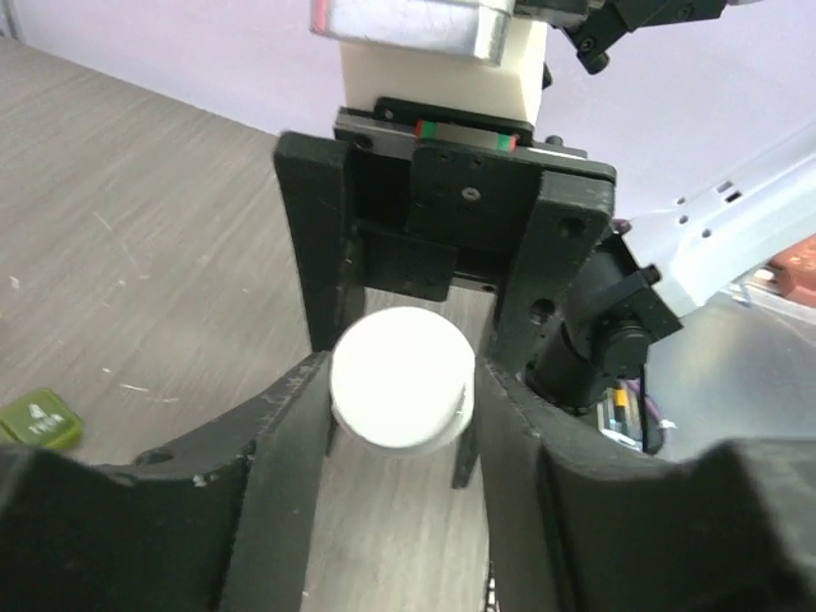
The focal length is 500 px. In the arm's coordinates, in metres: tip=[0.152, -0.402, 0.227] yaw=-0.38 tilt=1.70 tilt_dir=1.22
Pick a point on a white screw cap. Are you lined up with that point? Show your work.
White screw cap: pixel (403, 364)
Where the gripper would land if lowered straight down: (400, 364)
Offset right in the picture: about -0.002 m
Offset up in the picture: about -0.009 m
Picture right, in the arm's axes = (cos(yaw), sin(yaw)) = (cos(-0.38), sin(-0.38)) = (0.929, -0.371)
Picture up, in the arm's axes = (-sin(yaw), cos(yaw)) = (0.371, 0.929)
Move = offset right * picture right + offset up * picture up = -0.002 * (0.929, -0.371) + (-0.009) * (0.371, 0.929) = (-0.005, -0.008) m
Goal = tip + move = (0.152, -0.402) + (-0.005, -0.008) = (0.147, -0.410) m
Length of the move = sqrt((-0.005)^2 + (-0.008)^2) = 0.009 m
Lined up (within 0.02 m)? 0.009 < 0.02, so yes
